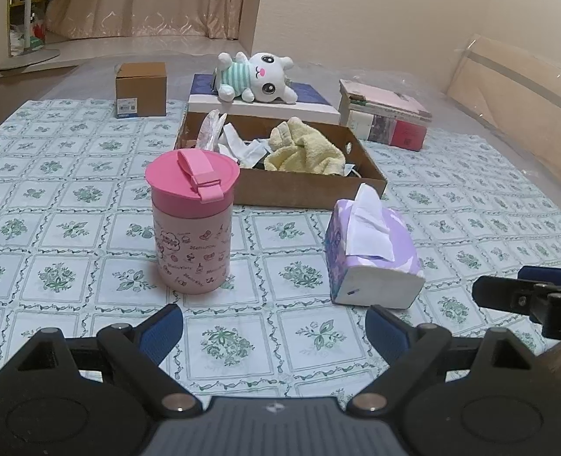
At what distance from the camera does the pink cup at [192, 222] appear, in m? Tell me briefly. The distance between the lens and the pink cup at [192, 222] is 0.292 meters.
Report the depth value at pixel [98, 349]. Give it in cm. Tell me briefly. Seen from the camera, pixel [98, 349] lies at a depth of 8.0 centimeters.
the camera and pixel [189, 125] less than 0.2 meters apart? No.
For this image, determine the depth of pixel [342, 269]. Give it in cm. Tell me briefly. The z-distance from the camera to pixel [342, 269] is 34.7 centimeters.
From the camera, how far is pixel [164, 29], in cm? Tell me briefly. Measured from the camera, pixel [164, 29] is 179.0 centimeters away.
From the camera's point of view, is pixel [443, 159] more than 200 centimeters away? No.
